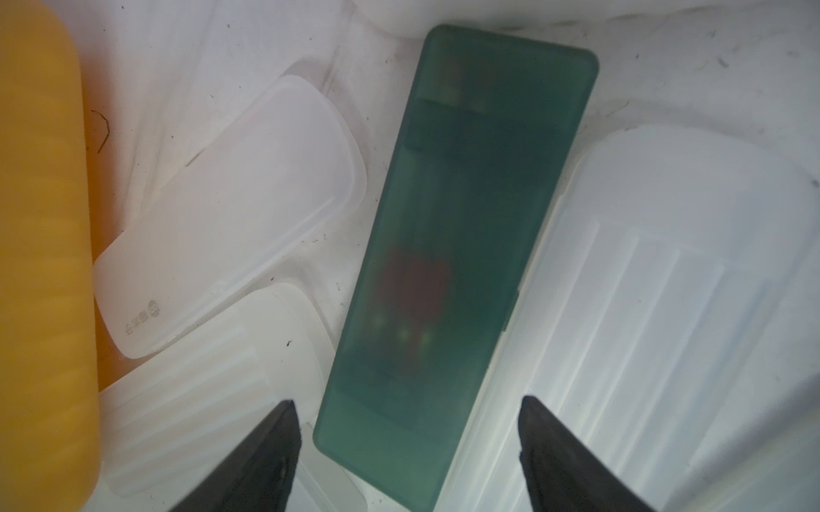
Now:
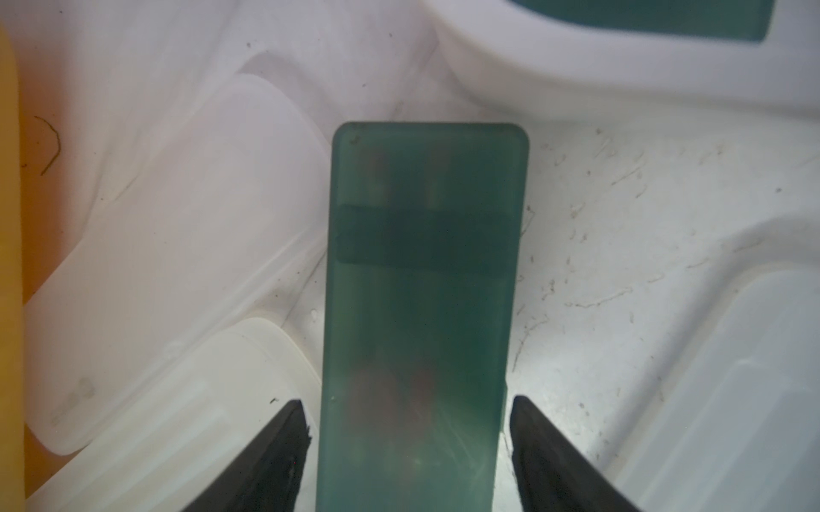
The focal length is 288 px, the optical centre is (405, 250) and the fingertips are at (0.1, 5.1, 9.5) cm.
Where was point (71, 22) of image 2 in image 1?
[110, 36]
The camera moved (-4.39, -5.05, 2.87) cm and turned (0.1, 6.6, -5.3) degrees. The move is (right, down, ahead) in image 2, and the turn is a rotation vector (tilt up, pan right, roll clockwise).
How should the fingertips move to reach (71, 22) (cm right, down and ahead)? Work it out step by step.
Match in image 1: (110, 36)
Lens distortion: small, but non-square pixels can throw off triangulation
Depth by eye ≈ 15.1 cm
Right of the camera ≈ -17.6 cm
Down from the camera ≈ -11.2 cm
From the fingertips = (right, down, depth) − fingertips = (-17.6, -11.2, 15.1) − (0.1, 5.1, 9.5) = (-17.7, -16.3, 5.6) cm
Would the fingertips close on that exact spot? no
